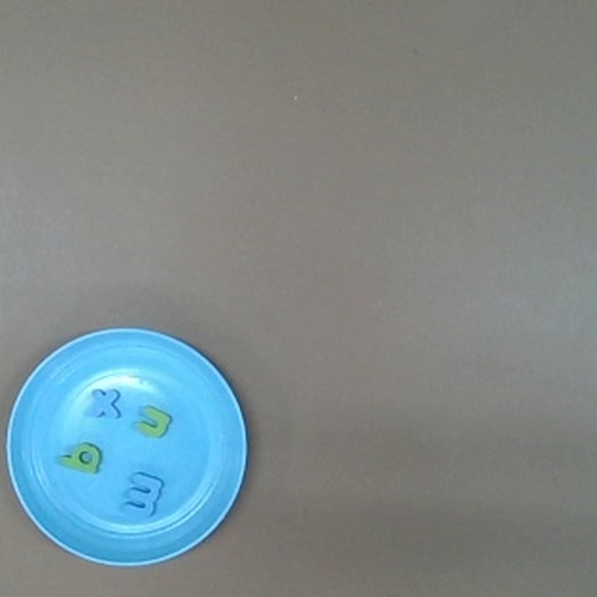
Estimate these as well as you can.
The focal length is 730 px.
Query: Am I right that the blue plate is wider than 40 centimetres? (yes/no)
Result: No
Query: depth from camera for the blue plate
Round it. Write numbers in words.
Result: Sixty-three centimetres
